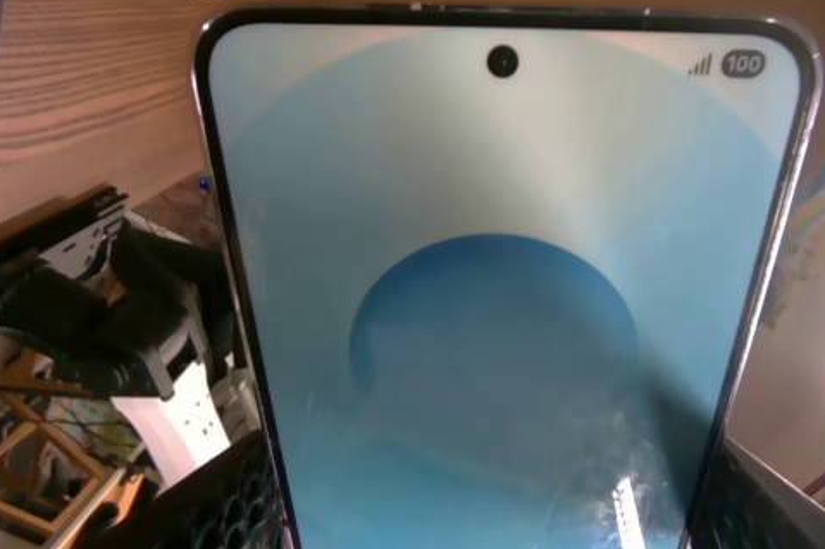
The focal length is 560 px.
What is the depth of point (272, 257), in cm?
7.1
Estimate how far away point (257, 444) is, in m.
0.083
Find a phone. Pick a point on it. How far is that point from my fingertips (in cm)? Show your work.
Where the fingertips would meet: at (484, 459), depth: about 9.5 cm
Phone: at (507, 172), depth: about 6.7 cm
Ahead = object depth - fingertip depth = 6.7 - 9.5 = -2.8 cm
Right of the fingertips: about 0.3 cm
Down from the fingertips: about -4.4 cm
Distance = sqrt(ahead^2 + right^2 + down^2) = sqrt((-2.8)^2 + 0.3^2 + (-4.4)^2) = 5.2 cm
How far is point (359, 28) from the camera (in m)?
0.061
